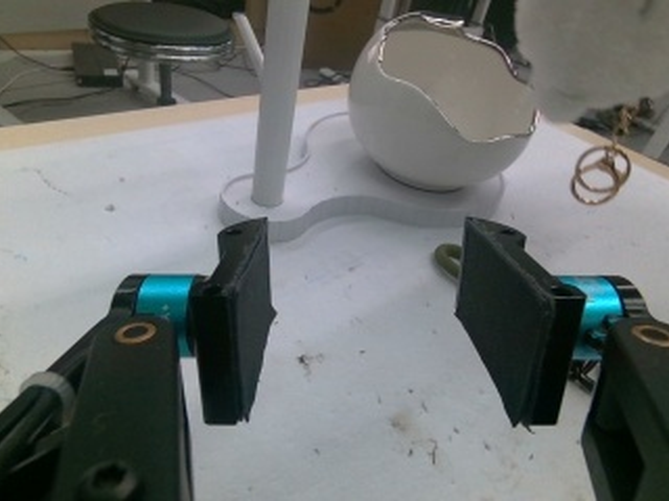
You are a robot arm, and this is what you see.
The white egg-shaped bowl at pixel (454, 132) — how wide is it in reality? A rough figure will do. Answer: I'd say 13 centimetres.
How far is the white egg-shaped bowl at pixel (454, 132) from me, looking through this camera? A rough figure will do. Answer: Maybe 28 centimetres.
